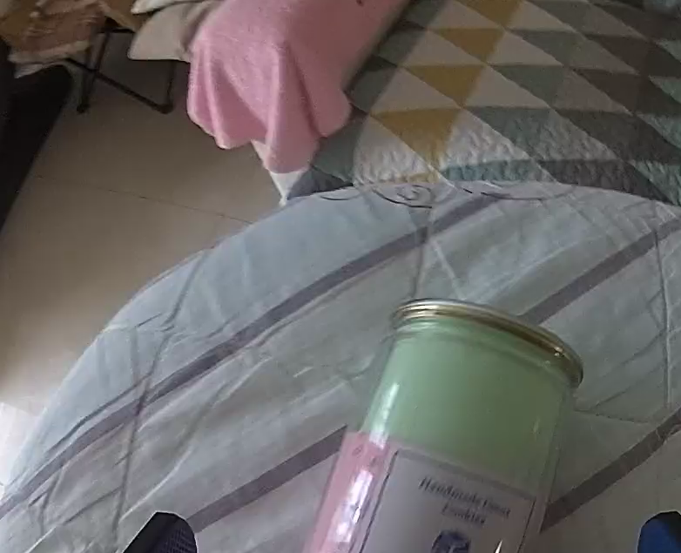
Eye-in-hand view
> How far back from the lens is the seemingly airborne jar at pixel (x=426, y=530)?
~4.8 inches
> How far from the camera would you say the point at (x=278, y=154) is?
~27.9 inches
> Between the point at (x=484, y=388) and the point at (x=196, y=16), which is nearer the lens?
The point at (x=484, y=388)
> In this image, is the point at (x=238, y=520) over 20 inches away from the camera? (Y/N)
N
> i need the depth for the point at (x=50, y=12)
~48.6 inches
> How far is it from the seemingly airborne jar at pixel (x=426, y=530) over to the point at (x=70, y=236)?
~56.3 inches
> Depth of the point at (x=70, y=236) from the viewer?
~52.0 inches
